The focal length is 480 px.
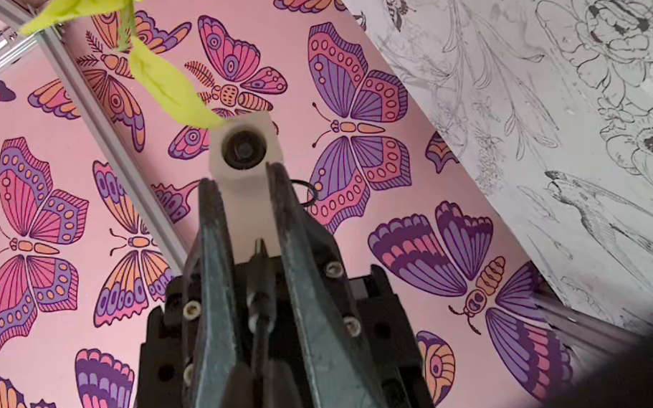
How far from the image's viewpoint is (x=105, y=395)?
0.73 meters

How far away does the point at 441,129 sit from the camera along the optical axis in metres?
0.65

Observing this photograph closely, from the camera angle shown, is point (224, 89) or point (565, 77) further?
point (224, 89)

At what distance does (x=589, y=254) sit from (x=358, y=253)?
311 millimetres

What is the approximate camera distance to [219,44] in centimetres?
72.6

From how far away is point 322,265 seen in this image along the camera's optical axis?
0.18m

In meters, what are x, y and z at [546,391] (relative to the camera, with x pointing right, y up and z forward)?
(0.296, -0.232, 0.777)

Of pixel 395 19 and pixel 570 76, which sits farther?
pixel 395 19

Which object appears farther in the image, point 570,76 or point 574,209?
point 574,209

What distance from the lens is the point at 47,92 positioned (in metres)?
0.70

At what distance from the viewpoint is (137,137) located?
71.9cm

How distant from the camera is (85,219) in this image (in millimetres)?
715

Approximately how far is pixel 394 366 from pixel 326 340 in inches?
2.30

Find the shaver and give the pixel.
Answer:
[242,150]

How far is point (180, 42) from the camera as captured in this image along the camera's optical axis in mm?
720

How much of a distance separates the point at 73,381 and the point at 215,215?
713 mm

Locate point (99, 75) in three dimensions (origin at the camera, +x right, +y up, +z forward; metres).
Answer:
(-0.364, 0.190, 0.709)

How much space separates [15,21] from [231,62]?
0.32 m
